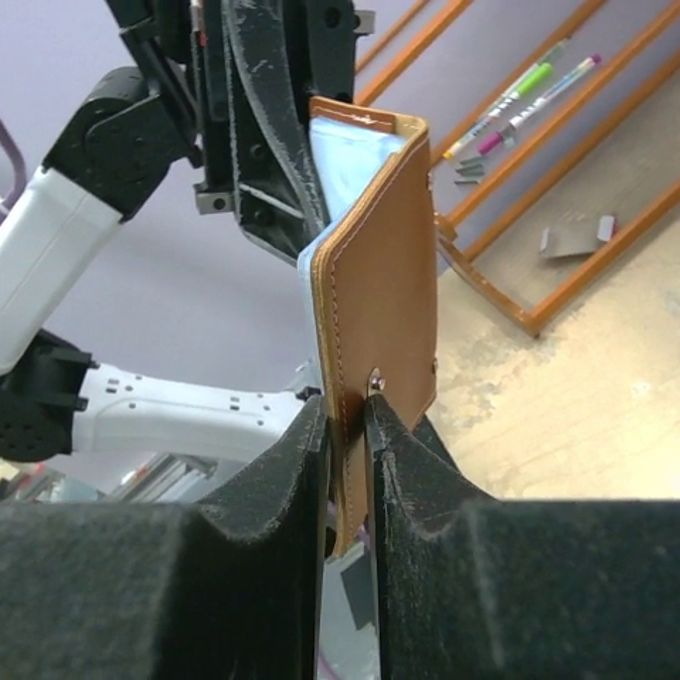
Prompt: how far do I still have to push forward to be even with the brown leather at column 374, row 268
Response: 2.2 cm

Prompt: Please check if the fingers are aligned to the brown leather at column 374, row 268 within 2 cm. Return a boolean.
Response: false

